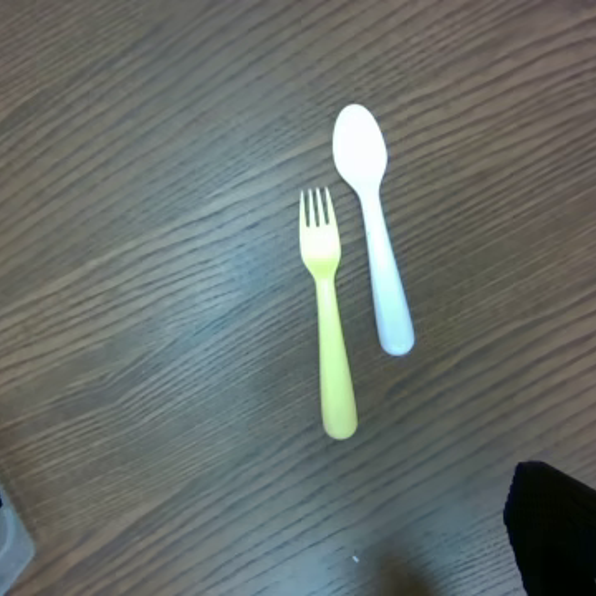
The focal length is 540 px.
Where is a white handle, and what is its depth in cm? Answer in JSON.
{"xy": [389, 298], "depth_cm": 34.2}
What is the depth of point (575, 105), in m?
0.337
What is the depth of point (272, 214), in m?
0.355
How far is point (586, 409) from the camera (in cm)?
33.9
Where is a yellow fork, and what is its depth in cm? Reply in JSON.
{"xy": [320, 237], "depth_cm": 34.7}
